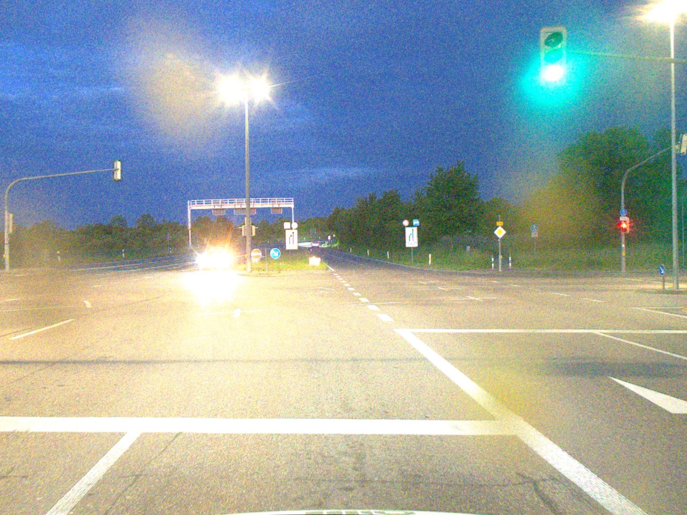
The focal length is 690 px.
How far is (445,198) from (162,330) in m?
60.4

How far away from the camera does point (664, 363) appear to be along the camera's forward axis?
387 inches

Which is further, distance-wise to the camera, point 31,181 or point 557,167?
point 557,167

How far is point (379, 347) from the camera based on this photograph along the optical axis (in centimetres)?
1113

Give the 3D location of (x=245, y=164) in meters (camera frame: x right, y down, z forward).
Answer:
(-6.17, -5.56, 43.41)

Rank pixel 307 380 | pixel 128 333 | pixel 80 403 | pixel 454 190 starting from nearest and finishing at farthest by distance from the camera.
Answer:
pixel 80 403
pixel 307 380
pixel 128 333
pixel 454 190

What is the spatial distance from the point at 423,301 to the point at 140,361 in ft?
42.9

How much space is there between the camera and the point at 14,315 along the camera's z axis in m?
16.5

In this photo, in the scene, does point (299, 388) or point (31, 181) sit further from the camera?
point (31, 181)

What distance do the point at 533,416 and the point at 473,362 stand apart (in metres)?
3.04

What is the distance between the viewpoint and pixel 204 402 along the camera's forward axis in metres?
7.05

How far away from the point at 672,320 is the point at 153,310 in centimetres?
1255

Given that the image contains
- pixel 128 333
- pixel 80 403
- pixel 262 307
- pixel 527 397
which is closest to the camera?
pixel 80 403

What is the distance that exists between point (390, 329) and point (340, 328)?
102 centimetres

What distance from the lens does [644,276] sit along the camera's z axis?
1478 inches

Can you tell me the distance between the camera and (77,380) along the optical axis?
8168 mm

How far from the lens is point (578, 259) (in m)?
47.8

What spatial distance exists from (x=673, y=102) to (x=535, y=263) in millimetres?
23924

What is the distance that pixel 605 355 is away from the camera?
10576mm

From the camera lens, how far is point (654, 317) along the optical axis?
54.4 feet

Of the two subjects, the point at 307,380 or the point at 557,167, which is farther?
the point at 557,167

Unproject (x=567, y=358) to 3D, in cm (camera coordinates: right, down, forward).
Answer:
(326, 141, 1022)

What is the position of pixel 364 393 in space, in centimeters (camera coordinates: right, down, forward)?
(23, 141, 758)
